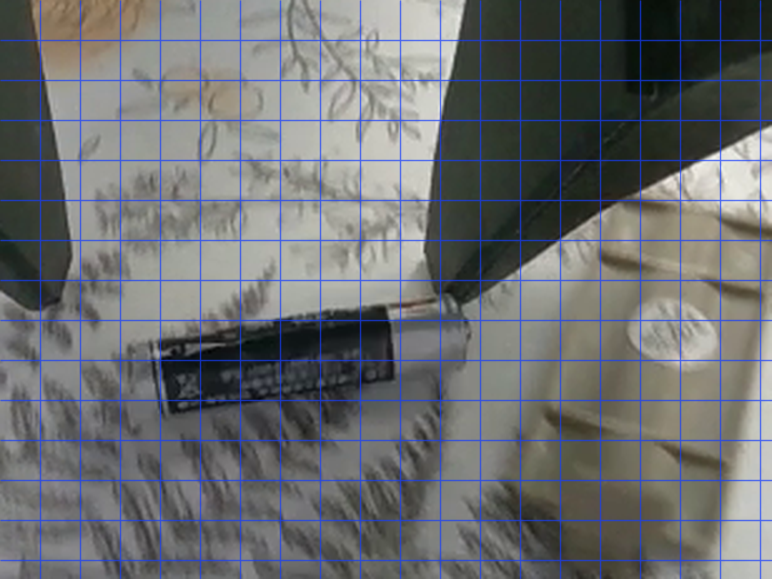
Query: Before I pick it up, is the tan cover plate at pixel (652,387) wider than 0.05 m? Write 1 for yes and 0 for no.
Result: 0
